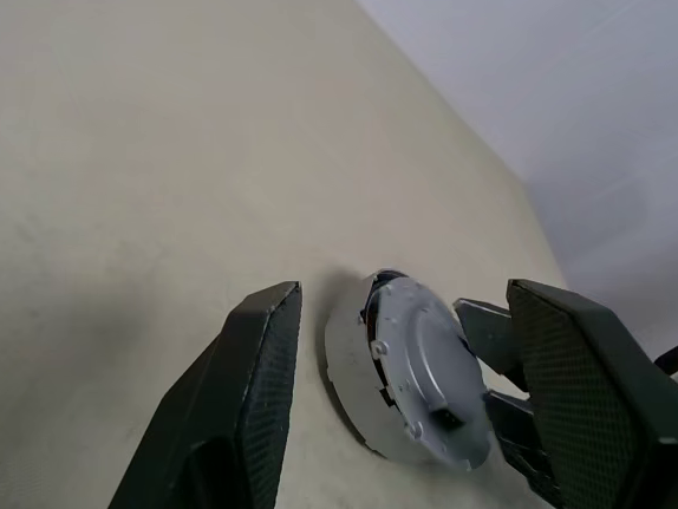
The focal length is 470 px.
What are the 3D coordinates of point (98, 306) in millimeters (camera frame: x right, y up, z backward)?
(-68, -15, -134)

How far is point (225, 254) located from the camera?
18.2 centimetres

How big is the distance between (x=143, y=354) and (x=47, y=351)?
0.081 ft

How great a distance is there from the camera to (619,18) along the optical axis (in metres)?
0.62

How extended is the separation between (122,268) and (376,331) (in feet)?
0.30

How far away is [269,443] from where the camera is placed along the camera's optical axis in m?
0.07

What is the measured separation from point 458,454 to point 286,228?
0.12 meters

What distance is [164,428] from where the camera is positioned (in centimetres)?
6.3

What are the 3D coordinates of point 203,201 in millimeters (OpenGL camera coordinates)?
(-54, 21, -189)

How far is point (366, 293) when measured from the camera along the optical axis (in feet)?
0.65

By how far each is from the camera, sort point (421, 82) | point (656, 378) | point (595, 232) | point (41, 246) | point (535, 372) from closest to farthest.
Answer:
point (656, 378), point (535, 372), point (41, 246), point (421, 82), point (595, 232)

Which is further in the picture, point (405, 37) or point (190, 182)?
point (405, 37)

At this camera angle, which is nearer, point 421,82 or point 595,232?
point 421,82

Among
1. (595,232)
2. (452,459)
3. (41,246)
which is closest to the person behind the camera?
(41,246)

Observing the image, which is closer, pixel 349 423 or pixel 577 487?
pixel 577 487

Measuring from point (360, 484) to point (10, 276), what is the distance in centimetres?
13.2

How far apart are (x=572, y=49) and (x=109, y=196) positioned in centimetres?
70.2

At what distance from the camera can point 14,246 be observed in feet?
0.41

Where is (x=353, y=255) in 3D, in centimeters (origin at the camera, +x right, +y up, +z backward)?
(0.8, -0.1, -25.3)

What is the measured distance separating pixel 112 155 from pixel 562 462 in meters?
0.16

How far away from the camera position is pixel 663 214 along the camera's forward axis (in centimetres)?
81.5

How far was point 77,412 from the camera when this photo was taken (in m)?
0.12

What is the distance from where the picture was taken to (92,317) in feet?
0.43
